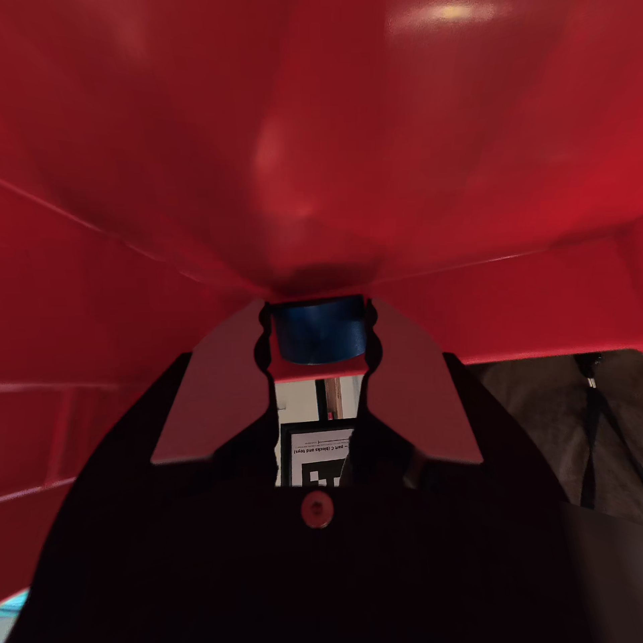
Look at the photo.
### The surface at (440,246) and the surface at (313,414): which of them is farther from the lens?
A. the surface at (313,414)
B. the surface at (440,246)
A. the surface at (313,414)

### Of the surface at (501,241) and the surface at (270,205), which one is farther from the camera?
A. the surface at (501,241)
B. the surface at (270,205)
A. the surface at (501,241)

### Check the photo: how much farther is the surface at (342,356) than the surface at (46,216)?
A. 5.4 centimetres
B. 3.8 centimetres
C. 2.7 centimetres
A. 5.4 centimetres

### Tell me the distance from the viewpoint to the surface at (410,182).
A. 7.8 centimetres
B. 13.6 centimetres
A. 7.8 centimetres

